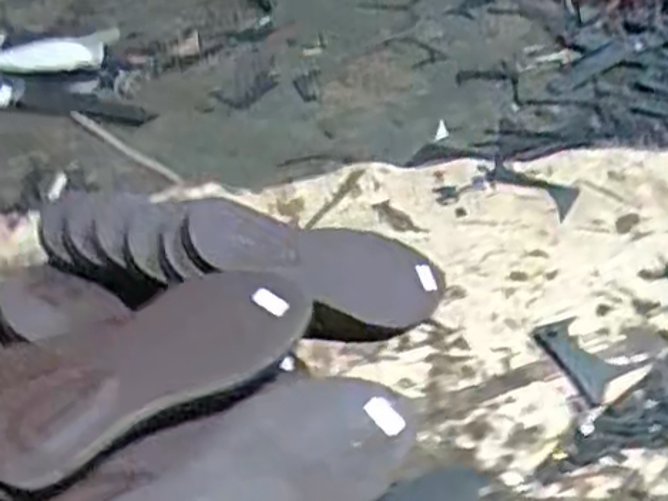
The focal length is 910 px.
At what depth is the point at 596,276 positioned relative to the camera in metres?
0.815

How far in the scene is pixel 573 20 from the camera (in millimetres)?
1238

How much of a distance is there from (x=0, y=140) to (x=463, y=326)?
0.620 metres

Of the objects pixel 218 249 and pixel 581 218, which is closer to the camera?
pixel 218 249

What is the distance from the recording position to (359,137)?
109.3 cm

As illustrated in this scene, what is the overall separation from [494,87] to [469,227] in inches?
12.57

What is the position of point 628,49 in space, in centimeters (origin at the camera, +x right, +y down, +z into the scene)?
(37.9, -25.9, 117.7)

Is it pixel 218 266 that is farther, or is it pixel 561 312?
pixel 561 312

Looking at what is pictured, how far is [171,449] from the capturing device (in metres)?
0.598

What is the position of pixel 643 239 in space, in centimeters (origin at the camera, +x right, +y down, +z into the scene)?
(29.1, -1.0, 86.2)

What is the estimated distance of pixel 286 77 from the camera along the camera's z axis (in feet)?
4.152

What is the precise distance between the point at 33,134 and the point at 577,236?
0.645 metres

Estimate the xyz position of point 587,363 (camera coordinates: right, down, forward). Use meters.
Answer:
(0.206, 0.092, 0.741)

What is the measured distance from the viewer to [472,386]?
73.0 centimetres

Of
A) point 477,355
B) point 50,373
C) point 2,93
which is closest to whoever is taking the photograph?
point 50,373

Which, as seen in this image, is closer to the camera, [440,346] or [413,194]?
[440,346]

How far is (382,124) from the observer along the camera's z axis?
1.096m

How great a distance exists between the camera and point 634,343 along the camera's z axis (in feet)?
2.490

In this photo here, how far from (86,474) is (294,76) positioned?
792 mm

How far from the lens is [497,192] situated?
3.069ft

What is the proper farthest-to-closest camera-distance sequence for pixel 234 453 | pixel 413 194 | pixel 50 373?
pixel 413 194
pixel 50 373
pixel 234 453

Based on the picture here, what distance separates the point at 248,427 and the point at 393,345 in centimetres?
20.5

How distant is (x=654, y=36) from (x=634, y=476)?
745 mm
